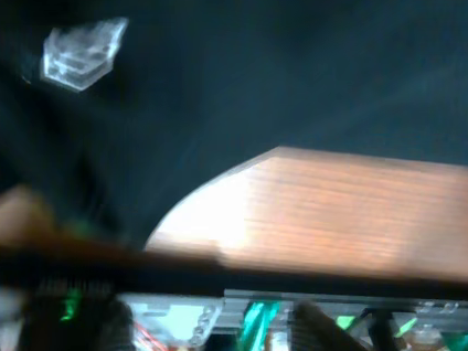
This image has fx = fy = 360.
Horizontally speaking, is the black garment near (403, 75) right of the tool tip? Answer: yes
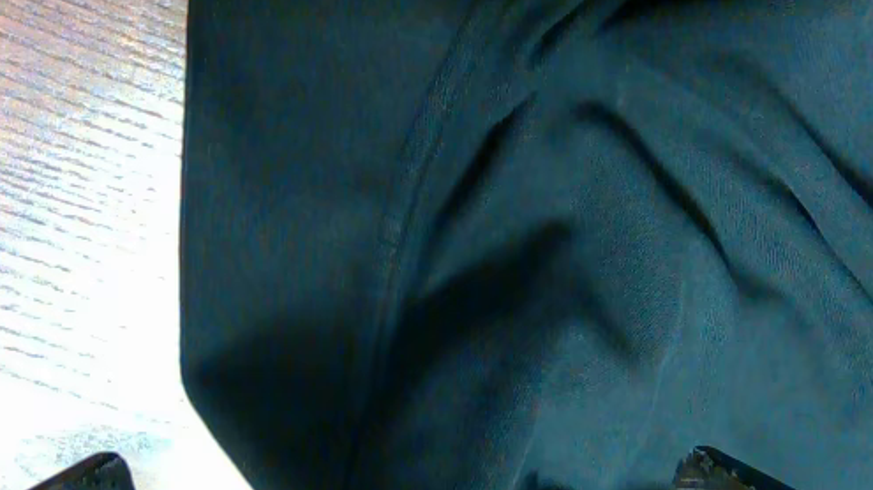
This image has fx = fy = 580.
Horizontally speaking, is the black garment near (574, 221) right of the tool tip? Answer: yes
